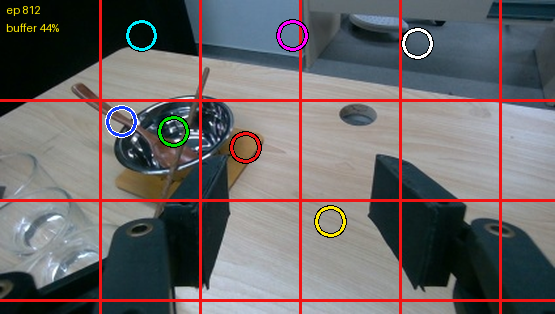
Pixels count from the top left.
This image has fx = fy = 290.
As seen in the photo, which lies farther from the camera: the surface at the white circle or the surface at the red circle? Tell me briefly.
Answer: I think the surface at the white circle.
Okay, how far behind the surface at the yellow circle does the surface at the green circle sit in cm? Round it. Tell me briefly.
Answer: The gap is 9cm.
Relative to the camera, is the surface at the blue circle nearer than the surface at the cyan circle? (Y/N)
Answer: Y
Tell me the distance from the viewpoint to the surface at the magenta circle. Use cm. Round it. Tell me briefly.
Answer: I'd estimate 156cm.
